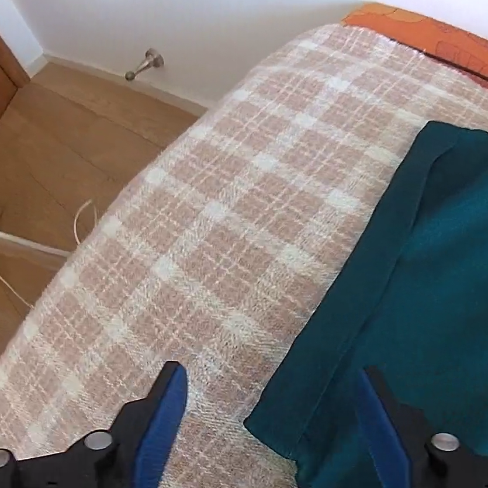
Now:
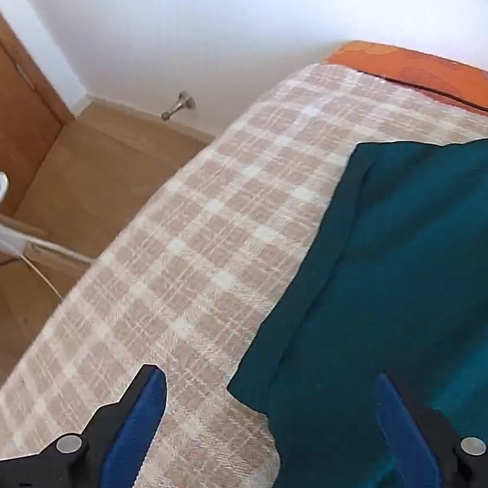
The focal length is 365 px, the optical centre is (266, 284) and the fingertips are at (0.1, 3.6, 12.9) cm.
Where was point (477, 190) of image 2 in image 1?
out of view
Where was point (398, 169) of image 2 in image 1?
[473, 165]
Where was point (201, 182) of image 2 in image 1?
[195, 172]
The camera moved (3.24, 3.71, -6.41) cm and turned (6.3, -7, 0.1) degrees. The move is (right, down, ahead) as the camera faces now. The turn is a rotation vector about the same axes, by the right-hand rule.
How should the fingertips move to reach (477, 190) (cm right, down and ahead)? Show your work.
Same point in image 1: out of view, so can't triangulate
Depth by eye ~ 18.1 cm
Right of the camera ~ 12.3 cm
Down from the camera ~ -5.5 cm
Offset = (right, down, depth) - fingertips = (12.3, -5.5, 18.1) - (0.1, 3.6, 12.9) = (12.2, -9.1, 5.2) cm
Would the fingertips close on that exact spot? no
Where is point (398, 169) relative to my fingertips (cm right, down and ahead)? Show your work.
Same point in image 1: (473, 165)
Lens distortion: too large to triangulate
Depth by eye ~ 20.2 cm
Right of the camera ~ 8.0 cm
Down from the camera ~ -6.9 cm
Offset = (right, down, depth) - fingertips = (8.0, -6.9, 20.2) - (0.1, 3.6, 12.9) = (7.9, -10.5, 7.3) cm
Would the fingertips close on that exact spot? no
